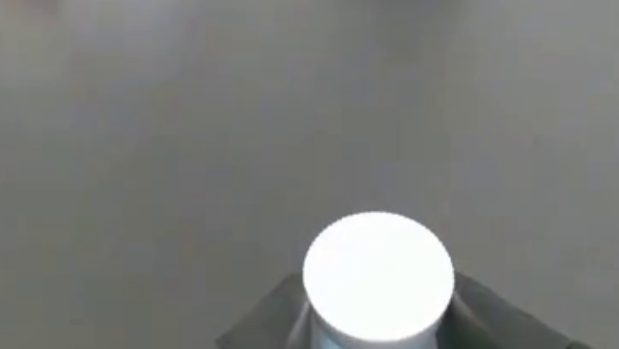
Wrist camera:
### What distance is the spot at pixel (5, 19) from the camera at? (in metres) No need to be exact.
Approx. 0.30 m.

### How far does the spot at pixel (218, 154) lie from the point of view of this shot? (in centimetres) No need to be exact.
Approx. 22 cm.

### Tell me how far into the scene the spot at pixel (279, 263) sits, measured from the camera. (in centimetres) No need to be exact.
Approx. 19 cm.

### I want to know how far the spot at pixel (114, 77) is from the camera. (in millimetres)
Approx. 260 mm.

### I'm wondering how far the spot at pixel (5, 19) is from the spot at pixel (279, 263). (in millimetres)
Approx. 221 mm.

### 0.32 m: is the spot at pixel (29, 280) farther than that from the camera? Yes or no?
No.

